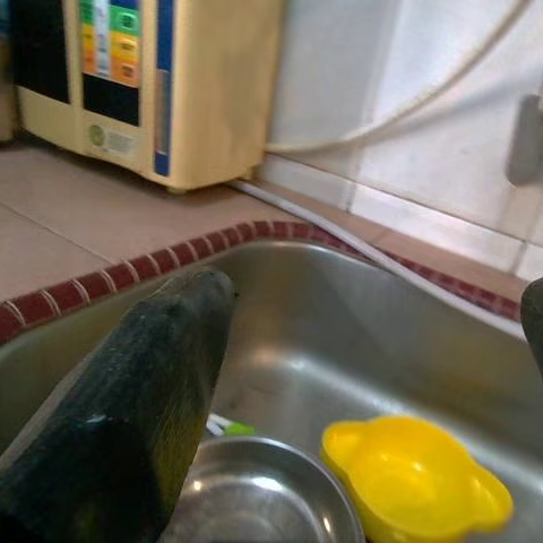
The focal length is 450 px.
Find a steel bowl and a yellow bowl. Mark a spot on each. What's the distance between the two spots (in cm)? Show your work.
Steel bowl: pixel (257, 497), depth ≈ 33.2 cm
Yellow bowl: pixel (412, 481), depth ≈ 35.4 cm
Offset across the image ≈ 11.8 cm
Depth offset = 35.4 - 33.2 = 2.2 cm
Straight-line distance = √(offset across the image² + depth offset²) = √(11.8² + 2.2²) = 12.0 cm
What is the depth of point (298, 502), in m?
0.33
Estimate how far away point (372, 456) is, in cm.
36.4
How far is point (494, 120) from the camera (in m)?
0.42
